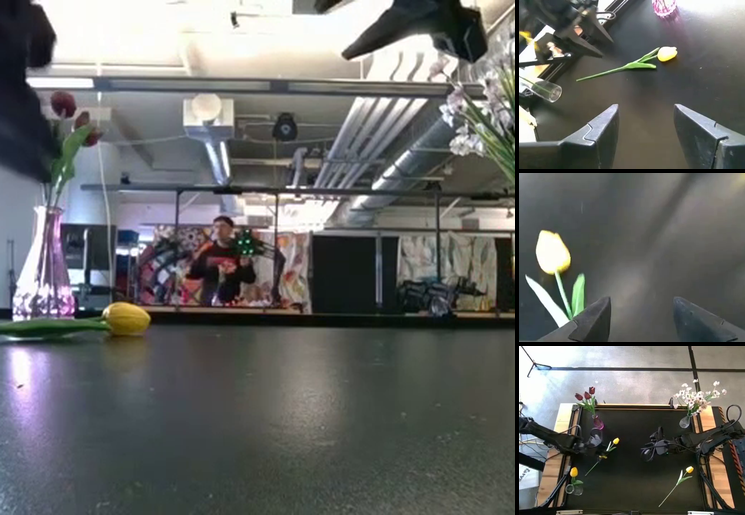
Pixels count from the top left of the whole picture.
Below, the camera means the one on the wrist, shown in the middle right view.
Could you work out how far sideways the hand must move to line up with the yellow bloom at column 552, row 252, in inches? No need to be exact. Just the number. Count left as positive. +4
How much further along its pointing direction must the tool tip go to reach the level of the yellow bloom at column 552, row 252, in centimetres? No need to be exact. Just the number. 12
